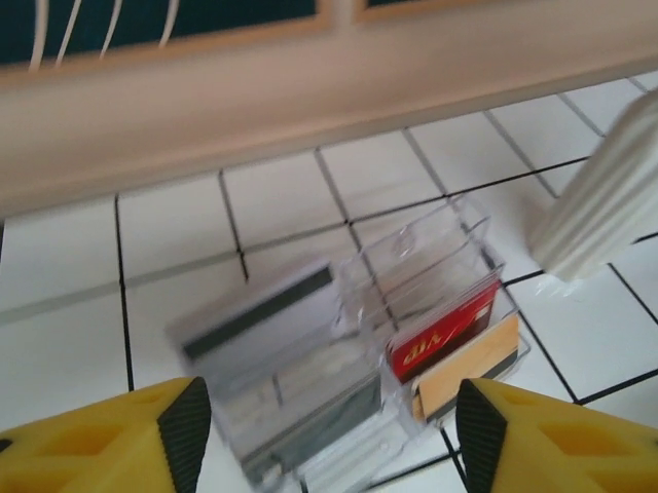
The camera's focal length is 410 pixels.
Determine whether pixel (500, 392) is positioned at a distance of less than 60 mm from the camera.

no

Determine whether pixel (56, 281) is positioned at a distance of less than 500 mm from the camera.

yes

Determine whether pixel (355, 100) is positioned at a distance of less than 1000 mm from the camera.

yes

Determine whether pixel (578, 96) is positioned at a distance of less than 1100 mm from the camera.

yes

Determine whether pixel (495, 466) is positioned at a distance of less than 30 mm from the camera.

no

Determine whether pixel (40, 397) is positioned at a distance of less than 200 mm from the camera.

no

